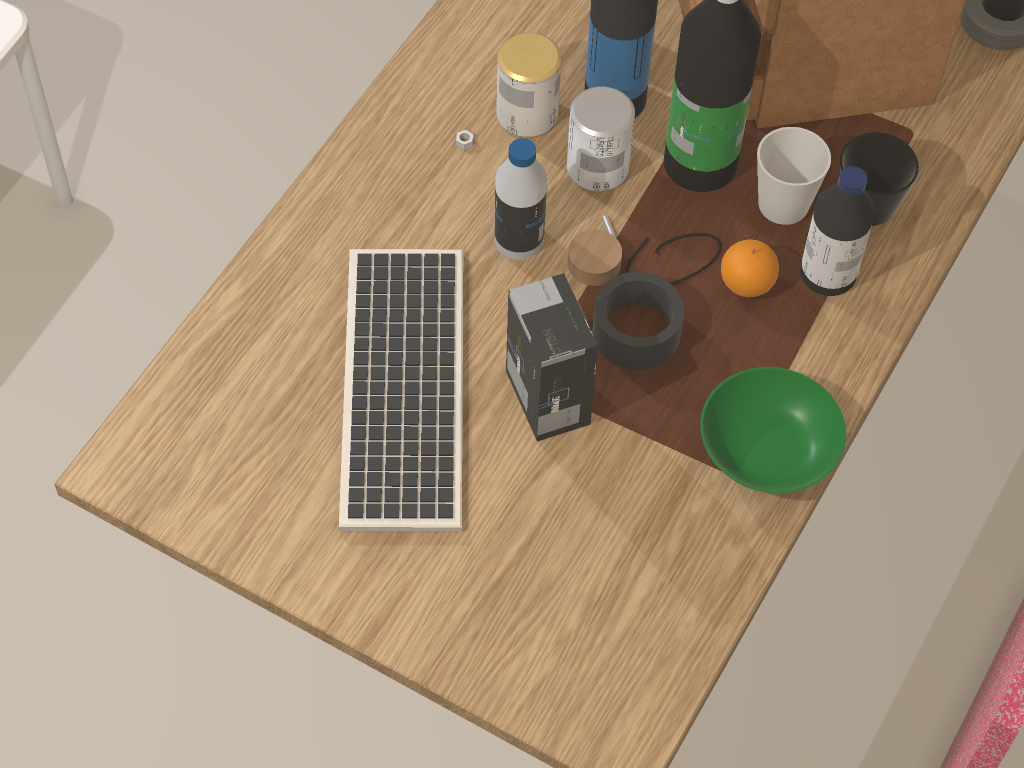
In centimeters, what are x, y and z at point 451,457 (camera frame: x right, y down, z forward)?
(-6.5, 7.9, 224.4)

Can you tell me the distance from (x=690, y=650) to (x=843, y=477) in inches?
48.01

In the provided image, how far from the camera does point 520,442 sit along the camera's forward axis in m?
2.27

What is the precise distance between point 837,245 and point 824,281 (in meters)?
0.07

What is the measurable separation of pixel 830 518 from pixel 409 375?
3.856ft

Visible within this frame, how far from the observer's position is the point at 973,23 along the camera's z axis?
8.407 feet

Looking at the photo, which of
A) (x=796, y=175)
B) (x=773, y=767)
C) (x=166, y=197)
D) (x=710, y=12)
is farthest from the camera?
(x=166, y=197)

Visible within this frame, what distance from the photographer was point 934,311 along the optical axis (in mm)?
3482

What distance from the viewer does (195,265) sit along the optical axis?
11.490 feet

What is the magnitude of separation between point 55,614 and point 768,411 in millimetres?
1345

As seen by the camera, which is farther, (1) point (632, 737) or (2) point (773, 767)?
(2) point (773, 767)

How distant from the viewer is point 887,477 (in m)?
3.31

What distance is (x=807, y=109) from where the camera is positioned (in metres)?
2.49

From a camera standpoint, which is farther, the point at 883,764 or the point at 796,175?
the point at 883,764

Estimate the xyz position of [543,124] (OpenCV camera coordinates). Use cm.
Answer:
(3.7, -30.8, 247.6)

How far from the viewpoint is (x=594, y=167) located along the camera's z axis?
7.908 ft

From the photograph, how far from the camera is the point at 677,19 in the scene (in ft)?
8.51
